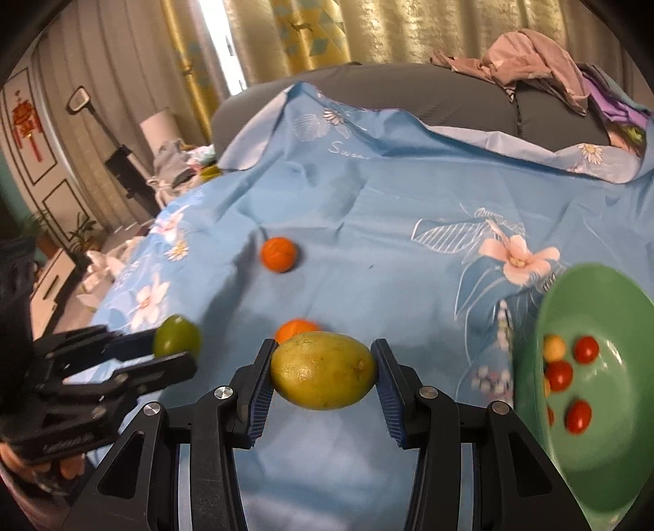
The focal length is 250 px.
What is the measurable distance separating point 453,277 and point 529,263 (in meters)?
0.091

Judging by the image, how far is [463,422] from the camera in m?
0.064

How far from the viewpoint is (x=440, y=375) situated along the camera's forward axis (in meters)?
0.182

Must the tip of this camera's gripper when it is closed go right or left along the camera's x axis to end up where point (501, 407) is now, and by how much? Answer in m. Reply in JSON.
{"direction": "right", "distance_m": 0.059}

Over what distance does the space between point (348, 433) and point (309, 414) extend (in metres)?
0.036

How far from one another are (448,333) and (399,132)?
397mm

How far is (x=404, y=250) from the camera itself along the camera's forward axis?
26.9cm

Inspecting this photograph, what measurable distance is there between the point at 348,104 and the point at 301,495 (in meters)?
0.595

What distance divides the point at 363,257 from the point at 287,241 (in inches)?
3.57

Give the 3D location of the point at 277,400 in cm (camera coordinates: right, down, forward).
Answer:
(-4.2, 10.4, 19.8)

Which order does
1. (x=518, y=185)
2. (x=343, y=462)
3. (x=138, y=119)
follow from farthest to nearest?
(x=138, y=119)
(x=518, y=185)
(x=343, y=462)

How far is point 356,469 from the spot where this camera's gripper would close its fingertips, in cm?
10.5

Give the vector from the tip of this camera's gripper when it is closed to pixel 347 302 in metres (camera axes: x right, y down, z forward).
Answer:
(0.021, -0.014, 0.124)

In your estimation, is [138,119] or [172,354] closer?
[172,354]

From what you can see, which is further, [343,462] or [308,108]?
[308,108]

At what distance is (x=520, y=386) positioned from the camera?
120 mm

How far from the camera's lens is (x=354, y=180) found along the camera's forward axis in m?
0.381

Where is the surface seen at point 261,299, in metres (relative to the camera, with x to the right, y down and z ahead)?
(-0.072, 0.022, 0.278)

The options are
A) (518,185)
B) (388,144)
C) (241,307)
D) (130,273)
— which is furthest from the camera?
(388,144)

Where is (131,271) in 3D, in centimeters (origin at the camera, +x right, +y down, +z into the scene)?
(-36.6, -1.6, 37.3)

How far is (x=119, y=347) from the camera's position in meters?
0.125

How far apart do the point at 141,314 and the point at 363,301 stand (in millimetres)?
313

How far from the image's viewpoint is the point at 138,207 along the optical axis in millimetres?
1410

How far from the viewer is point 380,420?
17.0cm

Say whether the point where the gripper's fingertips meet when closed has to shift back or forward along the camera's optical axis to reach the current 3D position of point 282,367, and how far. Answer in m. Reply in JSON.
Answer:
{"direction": "back", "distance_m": 0.034}

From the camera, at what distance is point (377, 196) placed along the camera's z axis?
348mm

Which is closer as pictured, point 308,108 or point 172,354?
point 172,354
